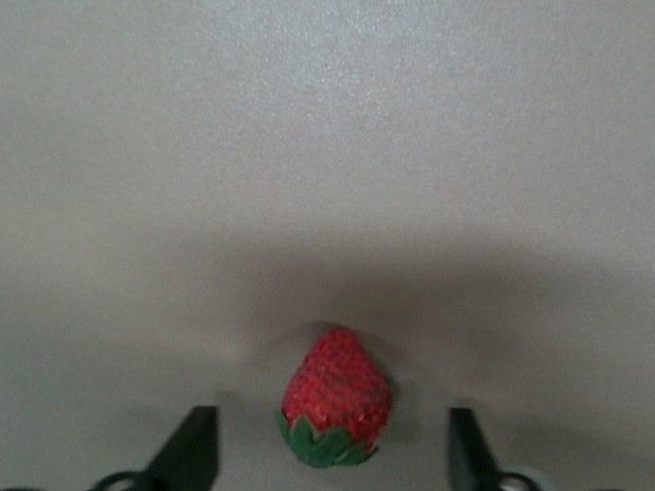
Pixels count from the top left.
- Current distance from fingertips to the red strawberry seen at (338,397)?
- 1.1 inches
